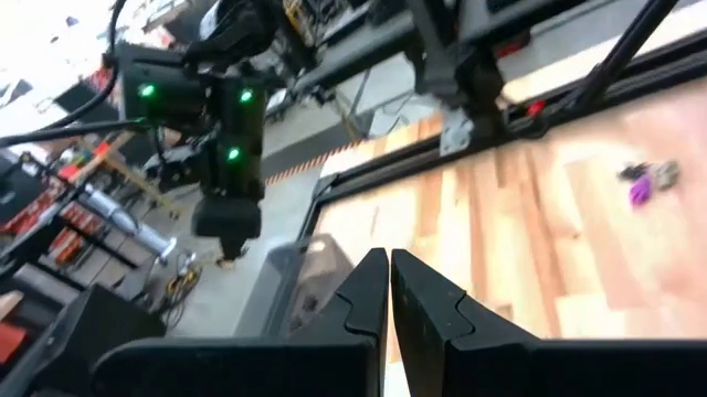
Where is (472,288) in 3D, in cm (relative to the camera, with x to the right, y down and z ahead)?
(13.9, 10.4, 42.9)

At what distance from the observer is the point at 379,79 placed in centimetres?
343.7

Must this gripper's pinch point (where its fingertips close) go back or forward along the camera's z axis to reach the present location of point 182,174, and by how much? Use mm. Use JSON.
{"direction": "forward", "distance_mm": 247}

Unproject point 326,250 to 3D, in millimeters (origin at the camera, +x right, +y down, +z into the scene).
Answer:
(-47, 77, 561)

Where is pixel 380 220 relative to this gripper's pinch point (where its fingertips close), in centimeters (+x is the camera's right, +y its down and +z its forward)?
(3.1, 1.2, 50.7)

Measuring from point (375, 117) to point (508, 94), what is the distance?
2.357 meters

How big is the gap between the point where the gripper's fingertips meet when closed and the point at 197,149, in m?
0.308

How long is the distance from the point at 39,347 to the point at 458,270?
2.580 meters

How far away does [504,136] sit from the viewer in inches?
22.11

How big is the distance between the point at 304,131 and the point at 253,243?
140.7 cm

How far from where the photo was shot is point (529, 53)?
228.3cm

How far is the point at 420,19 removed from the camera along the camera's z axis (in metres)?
0.485

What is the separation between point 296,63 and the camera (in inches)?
39.28

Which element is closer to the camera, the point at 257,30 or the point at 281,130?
the point at 257,30

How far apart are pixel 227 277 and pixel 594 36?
9.100ft

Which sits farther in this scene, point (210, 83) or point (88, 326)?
point (88, 326)

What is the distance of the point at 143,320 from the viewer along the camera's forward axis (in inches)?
94.76

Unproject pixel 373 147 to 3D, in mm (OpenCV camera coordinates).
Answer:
(38, -122, 801)

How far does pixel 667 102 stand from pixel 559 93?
131 mm

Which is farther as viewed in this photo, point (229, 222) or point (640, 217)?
point (640, 217)

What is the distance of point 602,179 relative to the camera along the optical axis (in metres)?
0.427

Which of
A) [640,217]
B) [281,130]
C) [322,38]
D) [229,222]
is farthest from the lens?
[281,130]

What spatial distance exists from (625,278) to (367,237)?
358 mm

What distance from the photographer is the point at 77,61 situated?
4461 mm

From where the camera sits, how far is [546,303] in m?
0.368

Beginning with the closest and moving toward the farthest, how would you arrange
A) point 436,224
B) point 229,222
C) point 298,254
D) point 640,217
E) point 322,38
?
point 229,222, point 640,217, point 436,224, point 298,254, point 322,38

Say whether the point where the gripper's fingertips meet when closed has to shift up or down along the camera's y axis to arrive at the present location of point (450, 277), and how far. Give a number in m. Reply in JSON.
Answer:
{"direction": "down", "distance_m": 0.078}
